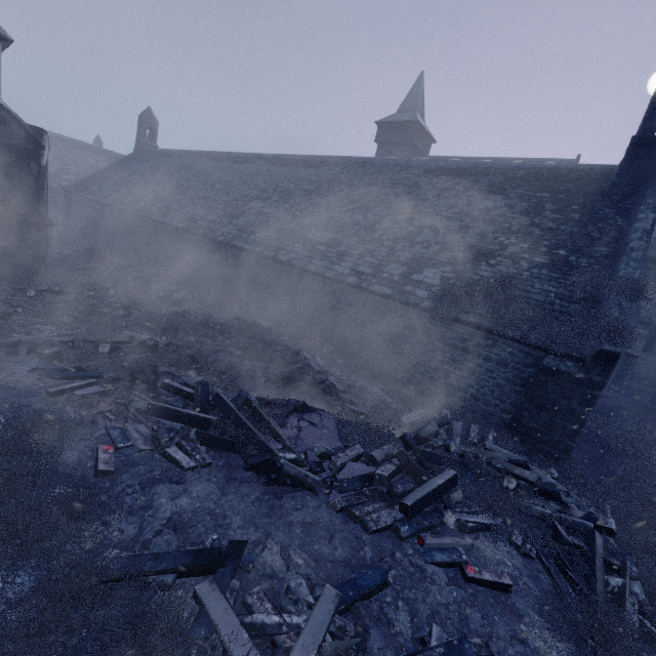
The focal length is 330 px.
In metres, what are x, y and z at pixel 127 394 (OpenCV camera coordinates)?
(-4.12, 1.36, 6.74)

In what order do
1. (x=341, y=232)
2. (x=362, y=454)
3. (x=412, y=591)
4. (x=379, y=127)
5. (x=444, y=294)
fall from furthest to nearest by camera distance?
(x=379, y=127) → (x=341, y=232) → (x=444, y=294) → (x=362, y=454) → (x=412, y=591)

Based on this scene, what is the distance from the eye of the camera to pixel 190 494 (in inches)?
193

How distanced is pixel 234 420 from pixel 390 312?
651 centimetres

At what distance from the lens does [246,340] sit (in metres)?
9.76

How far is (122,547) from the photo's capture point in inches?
155

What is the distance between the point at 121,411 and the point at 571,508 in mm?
8529

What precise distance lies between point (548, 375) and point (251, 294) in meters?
12.1

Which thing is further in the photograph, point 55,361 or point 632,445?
point 632,445

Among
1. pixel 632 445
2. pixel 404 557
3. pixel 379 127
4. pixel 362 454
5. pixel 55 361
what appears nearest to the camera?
pixel 404 557

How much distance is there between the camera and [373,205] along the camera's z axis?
1480cm

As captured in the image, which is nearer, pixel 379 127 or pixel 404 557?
pixel 404 557

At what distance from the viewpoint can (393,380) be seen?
11.0m

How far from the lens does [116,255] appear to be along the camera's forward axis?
21.0 meters

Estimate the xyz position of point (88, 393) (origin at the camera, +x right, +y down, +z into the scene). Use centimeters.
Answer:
(-480, 131, 658)

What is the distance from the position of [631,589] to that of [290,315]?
1182cm

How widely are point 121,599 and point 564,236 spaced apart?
1316cm

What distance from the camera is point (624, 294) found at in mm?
8125

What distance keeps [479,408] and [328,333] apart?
583 centimetres

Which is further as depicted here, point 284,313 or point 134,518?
point 284,313

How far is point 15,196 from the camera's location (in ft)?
36.8

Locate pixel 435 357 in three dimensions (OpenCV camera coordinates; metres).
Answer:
(3.30, 0.90, 10.09)

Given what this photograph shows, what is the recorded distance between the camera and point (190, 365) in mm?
7934
